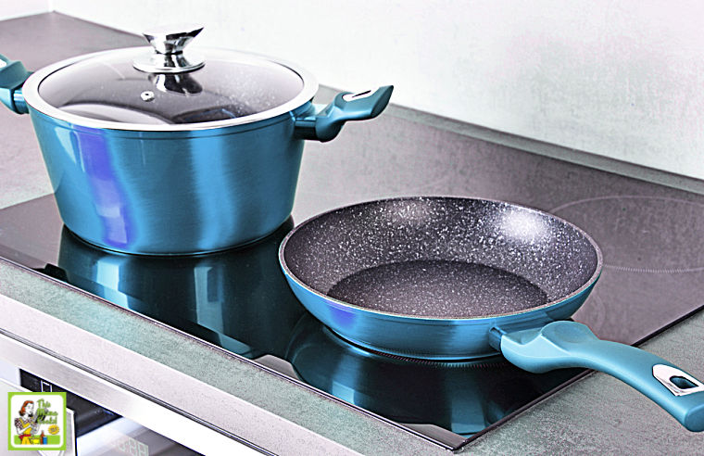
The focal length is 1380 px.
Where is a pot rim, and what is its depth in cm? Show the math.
Position in the image: (114, 125)
Edge pixels: (25, 97), (314, 95)
Span in pixels = √((314 - 25)² + (97 - 95)²) = 289 px
Actual span ≈ 24.3 cm
Depth = focal length · actual span / span in pixels = 1380 · 24.3 / 289 = 116.0 cm
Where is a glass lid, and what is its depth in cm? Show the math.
Position in the image: (172, 86)
Edge pixels: (39, 86), (314, 83)
Span in pixels = √((314 - 39)² + (86 - 83)²) = 275 px
Actual span ≈ 23.6 cm
Depth = focal length · actual span / span in pixels = 1380 · 23.6 / 275 = 118.4 cm
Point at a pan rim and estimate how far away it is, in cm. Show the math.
Position in the image: (440, 318)
Edge pixels: (279, 259), (601, 268)
Span in pixels = √((601 - 279)² + (268 - 259)²) = 322 px
Actual span ≈ 24.1 cm
Depth = focal length · actual span / span in pixels = 1380 · 24.1 / 322 = 103.3 cm
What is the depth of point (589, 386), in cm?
100.4
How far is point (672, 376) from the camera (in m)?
0.865
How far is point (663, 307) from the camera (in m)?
1.120
